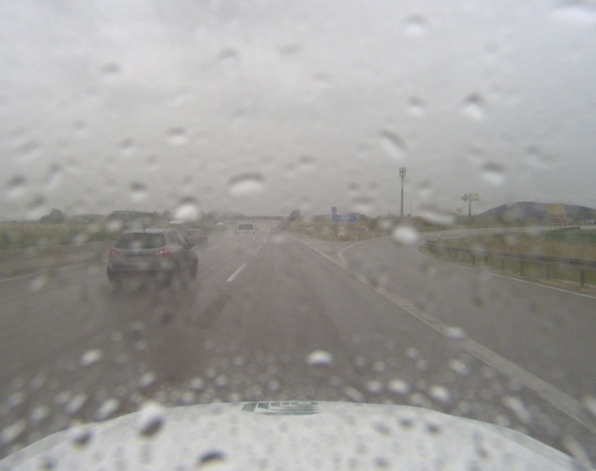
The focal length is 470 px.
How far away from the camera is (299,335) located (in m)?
6.46

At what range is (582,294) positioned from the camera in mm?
10881

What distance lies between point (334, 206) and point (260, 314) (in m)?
51.2

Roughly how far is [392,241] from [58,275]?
51.0m

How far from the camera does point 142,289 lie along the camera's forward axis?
32.2ft

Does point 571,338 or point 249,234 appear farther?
point 249,234

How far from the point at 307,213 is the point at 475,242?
72.0ft

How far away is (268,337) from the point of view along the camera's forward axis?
6.39 m

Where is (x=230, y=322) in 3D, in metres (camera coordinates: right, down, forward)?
(-1.10, 1.36, 7.37)

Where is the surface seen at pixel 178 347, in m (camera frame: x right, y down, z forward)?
(-1.56, 1.41, 5.94)

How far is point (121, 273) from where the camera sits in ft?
31.9

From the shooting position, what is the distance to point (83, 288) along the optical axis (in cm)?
959

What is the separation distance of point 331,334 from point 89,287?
5.75m

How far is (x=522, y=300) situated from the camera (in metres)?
9.80

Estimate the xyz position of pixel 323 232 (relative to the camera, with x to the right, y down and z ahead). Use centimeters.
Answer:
(254, -41, 5242)

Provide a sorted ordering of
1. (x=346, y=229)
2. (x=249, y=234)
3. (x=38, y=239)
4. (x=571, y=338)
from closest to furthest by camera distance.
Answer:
(x=571, y=338) < (x=38, y=239) < (x=249, y=234) < (x=346, y=229)

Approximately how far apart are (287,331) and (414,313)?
105 inches

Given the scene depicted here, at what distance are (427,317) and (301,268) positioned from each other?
44.7 m

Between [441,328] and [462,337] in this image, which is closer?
[462,337]

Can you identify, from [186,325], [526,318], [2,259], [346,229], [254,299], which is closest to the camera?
[186,325]

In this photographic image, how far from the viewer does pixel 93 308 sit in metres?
9.43

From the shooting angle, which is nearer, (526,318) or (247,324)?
(247,324)

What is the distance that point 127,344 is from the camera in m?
9.66
